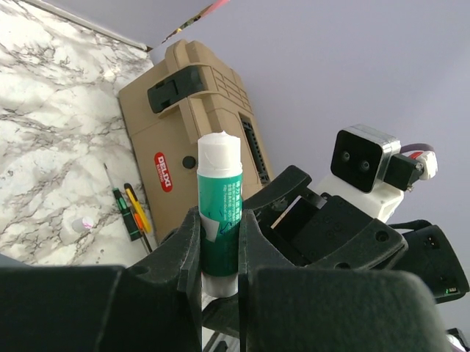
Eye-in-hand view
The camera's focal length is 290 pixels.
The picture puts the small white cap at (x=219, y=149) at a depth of 0.11 meters.
